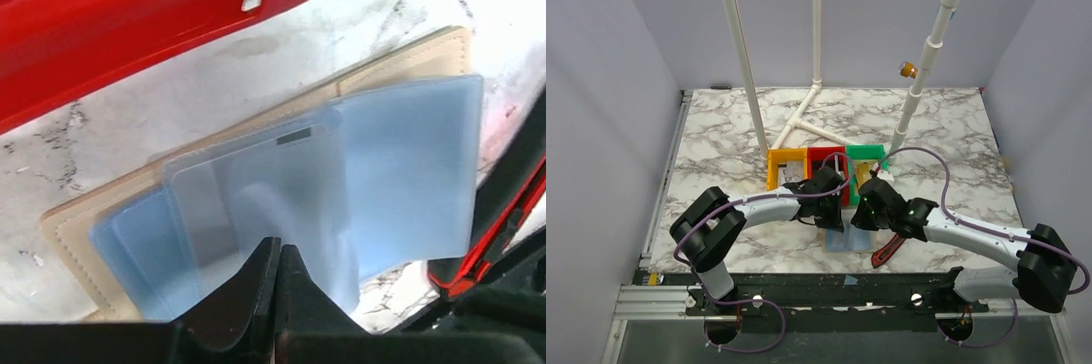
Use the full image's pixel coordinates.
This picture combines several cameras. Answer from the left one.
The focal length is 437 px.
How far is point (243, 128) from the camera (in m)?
0.140
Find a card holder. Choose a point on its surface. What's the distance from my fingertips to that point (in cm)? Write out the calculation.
Where the fingertips would meet: pixel (276, 255), depth ≈ 14.9 cm
Card holder: pixel (409, 166), depth ≈ 16.9 cm
Ahead = object depth - fingertip depth = 16.9 - 14.9 = 2.0 cm
Right of the fingertips ≈ 5.1 cm
Down from the fingertips ≈ -3.2 cm
Straight-line distance = sqrt(ahead^2 + right^2 + down^2) = sqrt(2.0^2 + 5.1^2 + (-3.2)^2) = 6.3 cm
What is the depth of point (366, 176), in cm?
16.9
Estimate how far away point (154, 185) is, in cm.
13.4
